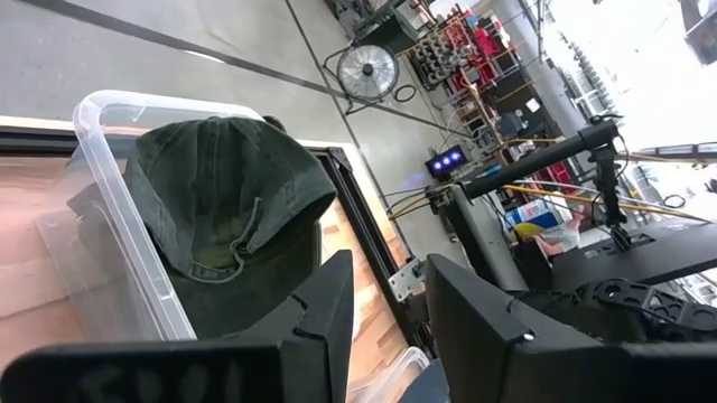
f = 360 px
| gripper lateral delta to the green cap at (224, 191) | 14.1 centimeters to the left |
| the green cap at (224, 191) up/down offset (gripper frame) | 5.0 centimeters down |
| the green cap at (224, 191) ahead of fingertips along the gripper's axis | 23.0 centimeters |
